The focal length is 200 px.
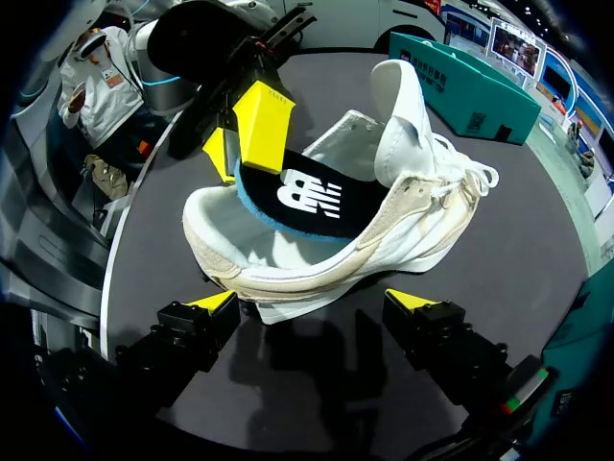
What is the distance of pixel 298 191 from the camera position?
0.110 metres

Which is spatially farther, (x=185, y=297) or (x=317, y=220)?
(x=185, y=297)

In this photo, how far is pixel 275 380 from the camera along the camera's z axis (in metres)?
0.135

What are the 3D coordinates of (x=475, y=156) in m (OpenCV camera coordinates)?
(0.289, -0.114, 0.258)

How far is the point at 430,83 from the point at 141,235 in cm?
61.0

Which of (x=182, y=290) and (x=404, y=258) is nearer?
(x=404, y=258)

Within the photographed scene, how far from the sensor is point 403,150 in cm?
7.8

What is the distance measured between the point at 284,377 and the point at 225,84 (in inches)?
9.27

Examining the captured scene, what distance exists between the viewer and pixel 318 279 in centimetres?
10.4

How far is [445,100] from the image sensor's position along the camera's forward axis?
0.934 feet

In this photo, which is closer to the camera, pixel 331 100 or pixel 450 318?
pixel 450 318

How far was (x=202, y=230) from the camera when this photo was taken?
8.3 centimetres

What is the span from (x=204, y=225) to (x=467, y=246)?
250 millimetres

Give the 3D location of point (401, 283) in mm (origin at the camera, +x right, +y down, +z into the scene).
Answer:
(85, 59, 173)

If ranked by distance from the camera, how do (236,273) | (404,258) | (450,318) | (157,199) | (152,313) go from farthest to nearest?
(157,199) → (152,313) → (404,258) → (236,273) → (450,318)

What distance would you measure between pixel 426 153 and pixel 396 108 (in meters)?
0.030

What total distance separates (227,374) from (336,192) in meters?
0.186

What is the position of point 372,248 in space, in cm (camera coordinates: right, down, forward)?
(3.2, 1.4, 10.3)

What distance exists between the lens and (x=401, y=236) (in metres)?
0.110

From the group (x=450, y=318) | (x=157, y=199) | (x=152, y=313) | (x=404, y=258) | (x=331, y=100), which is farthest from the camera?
(x=331, y=100)

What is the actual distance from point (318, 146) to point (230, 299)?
0.357 feet

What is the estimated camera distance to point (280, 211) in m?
0.096

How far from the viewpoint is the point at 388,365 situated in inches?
5.28
